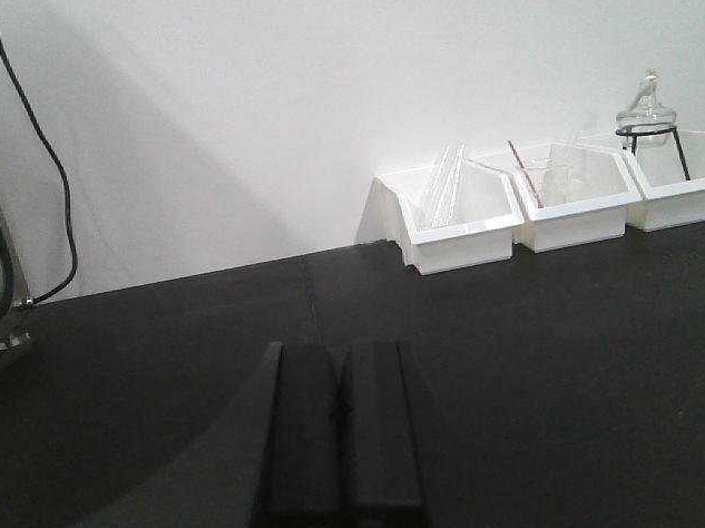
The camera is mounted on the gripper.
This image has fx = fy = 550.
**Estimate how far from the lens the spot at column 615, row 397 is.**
Approx. 44.3 centimeters

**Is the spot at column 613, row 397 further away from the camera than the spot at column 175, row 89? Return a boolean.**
False

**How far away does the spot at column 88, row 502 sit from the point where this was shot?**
Approx. 42.6 centimeters

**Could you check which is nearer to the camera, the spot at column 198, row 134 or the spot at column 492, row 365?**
The spot at column 492, row 365

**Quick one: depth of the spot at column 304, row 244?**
Approx. 93.2 centimeters

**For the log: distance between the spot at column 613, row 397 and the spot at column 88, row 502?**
Approx. 41.3 centimeters

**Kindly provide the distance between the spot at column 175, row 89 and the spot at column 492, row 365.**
Approx. 62.2 centimeters

